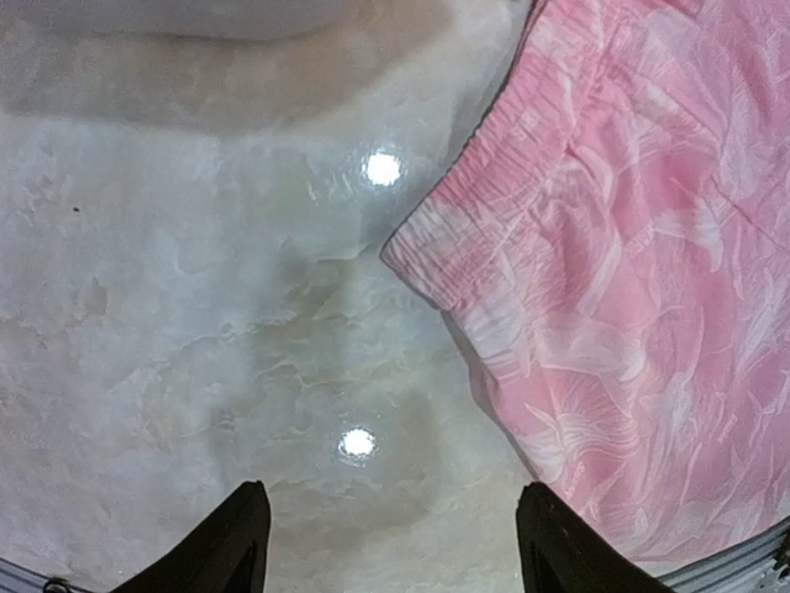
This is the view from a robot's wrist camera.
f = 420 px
the depth at the pink cloth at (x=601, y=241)?
A) 3.5 inches B) 15.8 inches C) 33.5 inches D) 7.5 inches
D
How far to the left or right of where the gripper is pointing is the pink cloth?
A) right by 4.1 inches B) left by 4.1 inches
A
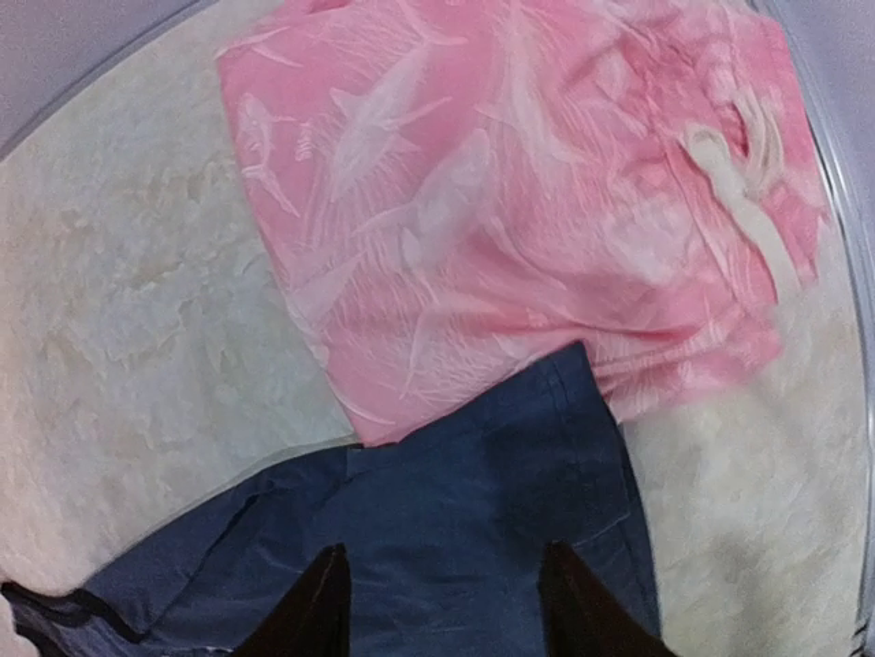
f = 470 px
the depth at the navy garment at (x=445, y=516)?
A) 3.4 inches B) 15.6 inches C) 5.7 inches D) 9.4 inches
D
